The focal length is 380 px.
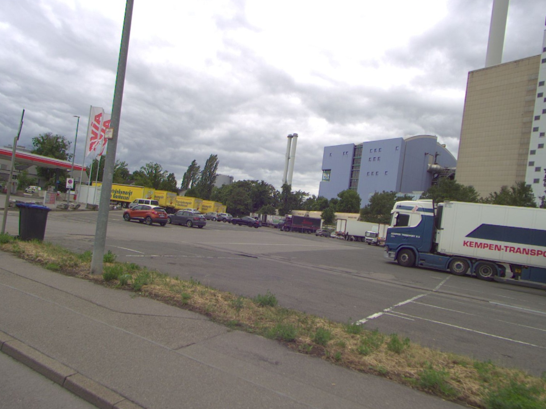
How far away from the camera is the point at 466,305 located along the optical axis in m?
11.5

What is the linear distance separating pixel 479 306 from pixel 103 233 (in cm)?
1099

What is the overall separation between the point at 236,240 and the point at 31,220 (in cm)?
1688

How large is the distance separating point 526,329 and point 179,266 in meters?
8.40

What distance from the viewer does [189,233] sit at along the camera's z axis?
27.3m

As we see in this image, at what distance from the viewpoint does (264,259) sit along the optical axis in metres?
17.2

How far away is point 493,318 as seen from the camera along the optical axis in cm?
951

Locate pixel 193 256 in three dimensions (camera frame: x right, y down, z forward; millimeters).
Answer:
(-2839, 1787, 13270)

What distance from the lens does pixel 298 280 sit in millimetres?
10985

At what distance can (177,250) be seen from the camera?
14.8 meters

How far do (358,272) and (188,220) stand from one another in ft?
67.9

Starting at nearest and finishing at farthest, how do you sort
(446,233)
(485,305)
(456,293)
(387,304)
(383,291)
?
(387,304)
(383,291)
(485,305)
(456,293)
(446,233)

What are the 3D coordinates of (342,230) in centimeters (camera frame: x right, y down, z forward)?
(1388, 514, 7643)

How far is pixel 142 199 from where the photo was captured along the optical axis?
207 feet

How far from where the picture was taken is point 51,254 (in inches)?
320

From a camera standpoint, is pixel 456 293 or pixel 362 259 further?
pixel 362 259

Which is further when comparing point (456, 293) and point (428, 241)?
point (428, 241)

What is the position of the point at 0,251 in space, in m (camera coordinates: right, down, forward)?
(-6.15, 1.02, 8.31)

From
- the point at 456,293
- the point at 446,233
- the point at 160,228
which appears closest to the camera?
the point at 456,293

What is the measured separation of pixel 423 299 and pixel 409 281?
5.93 m

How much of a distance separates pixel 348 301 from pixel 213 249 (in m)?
11.2

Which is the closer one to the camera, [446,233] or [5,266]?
[5,266]

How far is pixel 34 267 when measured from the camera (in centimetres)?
696
